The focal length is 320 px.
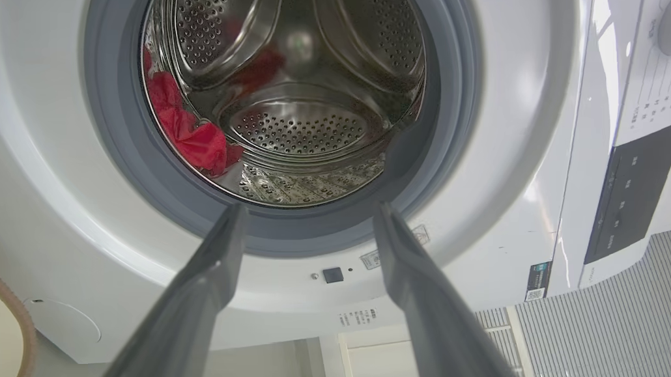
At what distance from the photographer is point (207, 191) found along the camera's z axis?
0.389 metres

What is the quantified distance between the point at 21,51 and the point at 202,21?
0.393 metres

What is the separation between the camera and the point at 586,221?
0.349 metres

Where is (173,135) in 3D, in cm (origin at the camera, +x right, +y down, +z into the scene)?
(-20.9, -6.8, 40.2)

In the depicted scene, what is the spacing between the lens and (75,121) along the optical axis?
281 millimetres

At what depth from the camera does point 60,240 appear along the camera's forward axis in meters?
0.329

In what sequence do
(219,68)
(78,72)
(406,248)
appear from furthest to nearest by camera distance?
(219,68) → (78,72) → (406,248)

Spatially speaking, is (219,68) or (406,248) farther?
(219,68)

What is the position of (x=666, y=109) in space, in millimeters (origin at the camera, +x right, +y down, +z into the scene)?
(303, -72, 296)

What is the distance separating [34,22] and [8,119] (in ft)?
0.309

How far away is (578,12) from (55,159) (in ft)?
1.545

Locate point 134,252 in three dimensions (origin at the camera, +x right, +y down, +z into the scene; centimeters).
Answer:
(-23.5, 7.6, 35.8)

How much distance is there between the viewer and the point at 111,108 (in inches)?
10.91

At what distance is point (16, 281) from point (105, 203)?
18.5 centimetres

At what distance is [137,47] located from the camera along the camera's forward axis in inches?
12.39

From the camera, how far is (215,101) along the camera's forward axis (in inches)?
25.95

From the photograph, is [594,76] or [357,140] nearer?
[594,76]

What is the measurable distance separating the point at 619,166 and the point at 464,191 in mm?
148

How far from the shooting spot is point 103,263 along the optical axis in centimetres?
34.6

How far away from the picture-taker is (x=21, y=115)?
0.891ft

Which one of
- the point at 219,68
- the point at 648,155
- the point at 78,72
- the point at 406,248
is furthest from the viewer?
the point at 219,68

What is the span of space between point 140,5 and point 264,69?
0.380 meters

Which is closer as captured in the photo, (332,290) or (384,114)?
(332,290)
